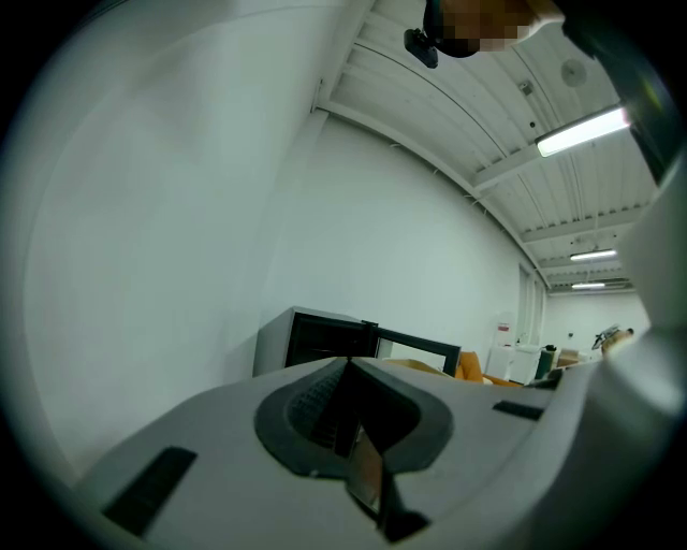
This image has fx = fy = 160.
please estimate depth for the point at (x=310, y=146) About 109.0cm.
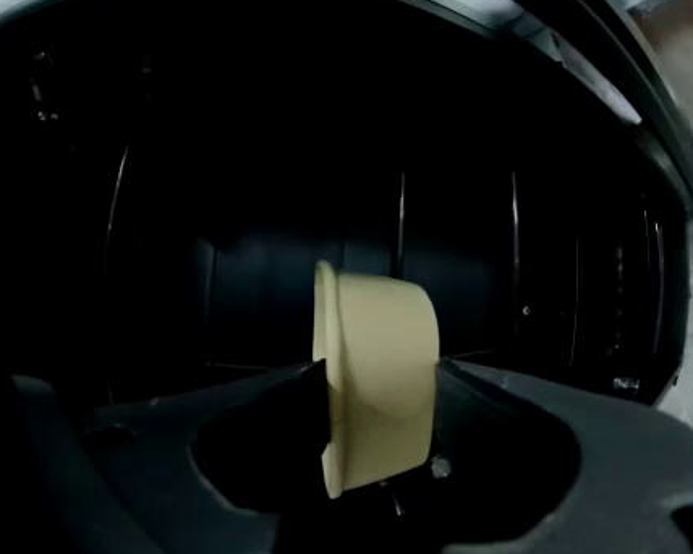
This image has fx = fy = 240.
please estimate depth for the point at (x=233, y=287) About 35.3cm.
